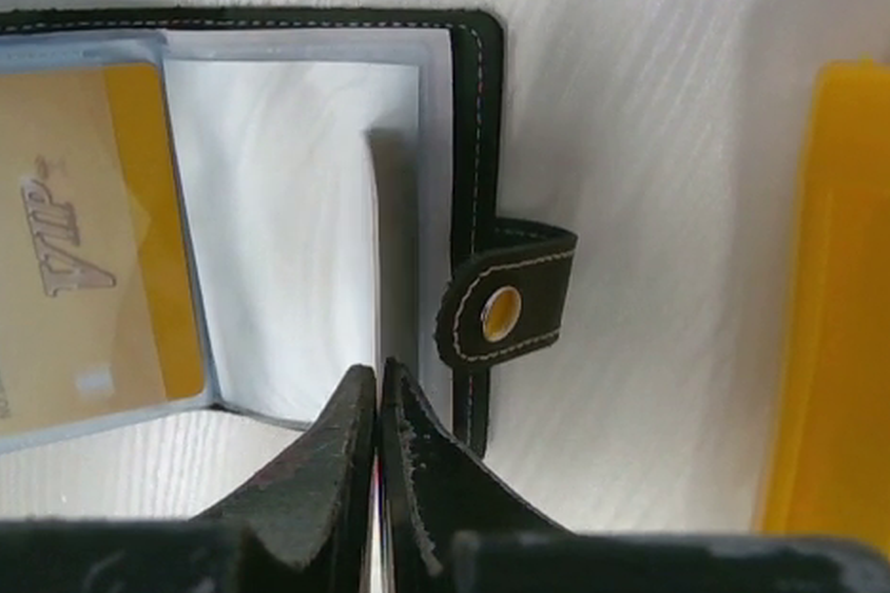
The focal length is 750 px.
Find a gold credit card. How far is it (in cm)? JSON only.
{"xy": [40, 187], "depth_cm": 15.8}
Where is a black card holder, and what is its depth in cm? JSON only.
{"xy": [512, 261], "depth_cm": 14.2}
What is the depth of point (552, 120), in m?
0.15
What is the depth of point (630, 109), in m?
0.14
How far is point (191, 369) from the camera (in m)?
0.18
